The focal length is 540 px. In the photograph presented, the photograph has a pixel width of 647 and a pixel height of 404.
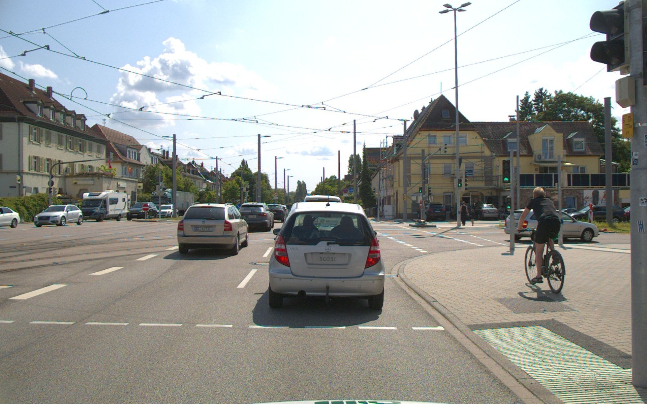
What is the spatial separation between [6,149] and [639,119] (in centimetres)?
6299

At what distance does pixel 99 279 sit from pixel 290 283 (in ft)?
16.7

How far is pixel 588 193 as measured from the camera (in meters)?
52.3

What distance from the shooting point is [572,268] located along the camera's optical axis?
869 centimetres

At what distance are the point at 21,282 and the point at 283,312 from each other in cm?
551

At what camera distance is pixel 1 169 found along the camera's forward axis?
5608cm

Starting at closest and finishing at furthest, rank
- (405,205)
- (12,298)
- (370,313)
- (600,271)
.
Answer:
(370,313)
(12,298)
(600,271)
(405,205)

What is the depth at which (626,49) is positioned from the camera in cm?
475

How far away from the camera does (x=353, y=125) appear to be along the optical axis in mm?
62940

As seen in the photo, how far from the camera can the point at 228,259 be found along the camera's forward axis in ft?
49.2

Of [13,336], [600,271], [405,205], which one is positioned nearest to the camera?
[13,336]

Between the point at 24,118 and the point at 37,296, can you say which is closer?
the point at 37,296

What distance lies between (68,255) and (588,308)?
45.1 feet

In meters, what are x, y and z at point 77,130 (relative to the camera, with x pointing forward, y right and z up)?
(70.06, -32.39, 8.41)

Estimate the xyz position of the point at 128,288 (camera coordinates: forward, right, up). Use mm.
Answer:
(9781, -3596, -1537)

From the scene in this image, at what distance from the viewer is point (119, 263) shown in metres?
13.6

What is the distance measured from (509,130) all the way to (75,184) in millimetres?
50786

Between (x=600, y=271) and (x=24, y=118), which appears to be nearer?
(x=600, y=271)

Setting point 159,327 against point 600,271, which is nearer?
point 159,327

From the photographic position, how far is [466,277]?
11.8 meters

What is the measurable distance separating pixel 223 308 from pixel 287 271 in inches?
50.7

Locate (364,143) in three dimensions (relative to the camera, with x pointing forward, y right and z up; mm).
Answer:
(78864, 5173, 7607)

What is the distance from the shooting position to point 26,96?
64.8 m
